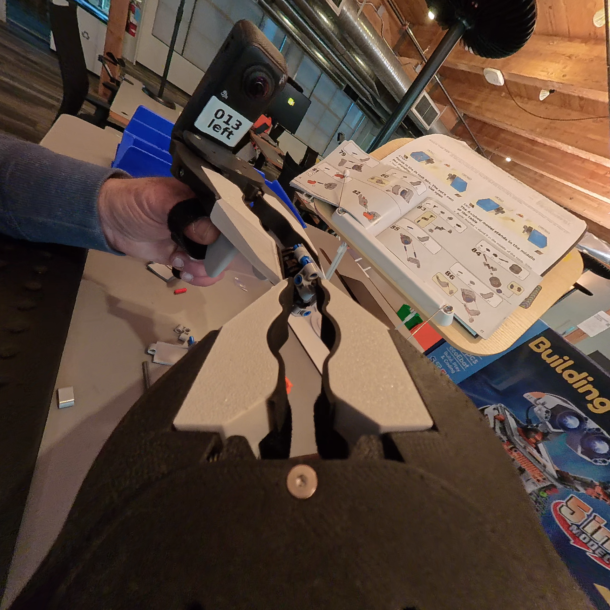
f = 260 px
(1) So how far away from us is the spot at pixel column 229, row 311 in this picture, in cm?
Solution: 35.6 centimeters.
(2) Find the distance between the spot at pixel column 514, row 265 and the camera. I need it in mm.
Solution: 333 millimeters.
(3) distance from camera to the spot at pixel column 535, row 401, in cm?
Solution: 30.2 centimeters.
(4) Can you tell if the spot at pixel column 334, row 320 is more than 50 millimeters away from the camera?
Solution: Yes.
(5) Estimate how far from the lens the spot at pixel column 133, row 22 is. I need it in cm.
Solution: 328.8 centimeters.
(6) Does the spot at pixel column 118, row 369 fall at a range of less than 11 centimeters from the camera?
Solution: No.
